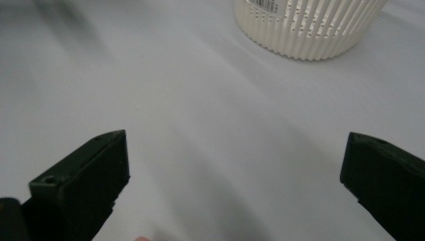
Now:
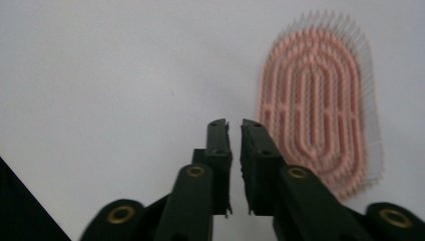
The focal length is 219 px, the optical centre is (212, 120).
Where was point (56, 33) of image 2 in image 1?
[133, 171]
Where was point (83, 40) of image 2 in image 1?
[162, 191]
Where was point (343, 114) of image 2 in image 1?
out of view
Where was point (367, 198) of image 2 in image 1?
out of view
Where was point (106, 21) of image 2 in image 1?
[193, 170]
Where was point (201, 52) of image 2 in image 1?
out of view
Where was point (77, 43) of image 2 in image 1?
[154, 193]
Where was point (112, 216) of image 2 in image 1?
on the gripper
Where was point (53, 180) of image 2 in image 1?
out of view
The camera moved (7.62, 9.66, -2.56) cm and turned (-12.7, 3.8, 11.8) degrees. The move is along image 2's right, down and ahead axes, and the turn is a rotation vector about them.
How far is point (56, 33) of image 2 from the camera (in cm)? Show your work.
Match in image 1: (133, 171)
Lens distortion: small
With the camera's turn undone = (133, 171) rotated by (12.7, -3.8, -11.8) degrees = (126, 139)
Parallax in y = 139 − 33 = 106 px
Pixels from centre = 139 − 120 = 19 px
Depth = (focal length × move down − pixels from centre × move ahead) / parallax = (219 × 9.66 − 19 × (-2.56)) / 106 = (2115.54 − (-48.64)) / 106 = 2164.18 / 106 = 20.4 cm
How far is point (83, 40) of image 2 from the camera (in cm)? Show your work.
Match in image 1: (162, 191)
Lens distortion: small
With the camera's turn undone = (162, 191) rotated by (12.7, -3.8, -11.8) degrees = (160, 151)
Parallax in y = 151 − 40 = 111 px
Pixels from centre = 151 − 120 = 31 px
Depth = (focal length × move down − pixels from centre × move ahead) / parallax = (219 × 9.66 − 31 × (-2.56)) / 111 = (2115.54 − (-79.36)) / 111 = 2194.9 / 111 = 19.8 cm
